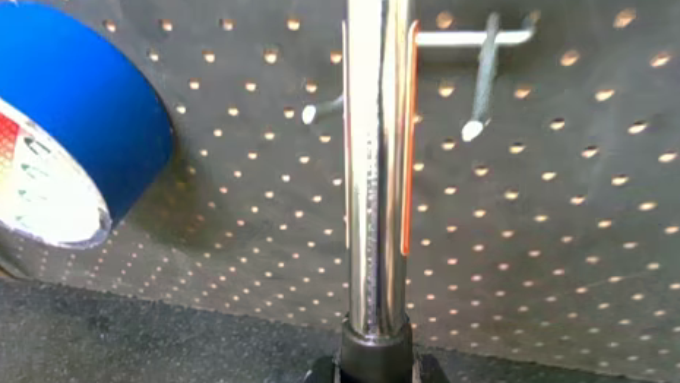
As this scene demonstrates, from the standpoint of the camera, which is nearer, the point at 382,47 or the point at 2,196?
the point at 382,47

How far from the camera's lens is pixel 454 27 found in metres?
0.15

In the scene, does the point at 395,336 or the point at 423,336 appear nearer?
the point at 395,336

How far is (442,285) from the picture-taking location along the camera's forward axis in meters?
0.26

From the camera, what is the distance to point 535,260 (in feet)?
0.72

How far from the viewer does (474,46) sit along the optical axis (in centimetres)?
14.9

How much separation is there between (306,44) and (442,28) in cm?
4.9

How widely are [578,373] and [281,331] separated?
8.04 inches

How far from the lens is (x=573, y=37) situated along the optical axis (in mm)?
140

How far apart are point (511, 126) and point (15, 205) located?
8.75 inches

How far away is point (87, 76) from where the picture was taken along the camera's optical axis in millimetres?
187

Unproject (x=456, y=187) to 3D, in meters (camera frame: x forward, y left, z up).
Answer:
(0.201, -0.050, 0.001)

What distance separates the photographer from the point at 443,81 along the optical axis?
0.17 meters

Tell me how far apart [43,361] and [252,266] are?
213 mm

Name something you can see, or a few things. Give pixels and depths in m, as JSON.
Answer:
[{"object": "metal hook", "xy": [486, 57], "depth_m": 0.146}, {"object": "hammer", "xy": [378, 139], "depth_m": 0.071}]

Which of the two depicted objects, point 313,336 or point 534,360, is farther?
point 313,336

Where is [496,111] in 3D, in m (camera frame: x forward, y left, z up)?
(0.167, -0.056, 0.028)

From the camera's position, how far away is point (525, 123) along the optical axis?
167 mm
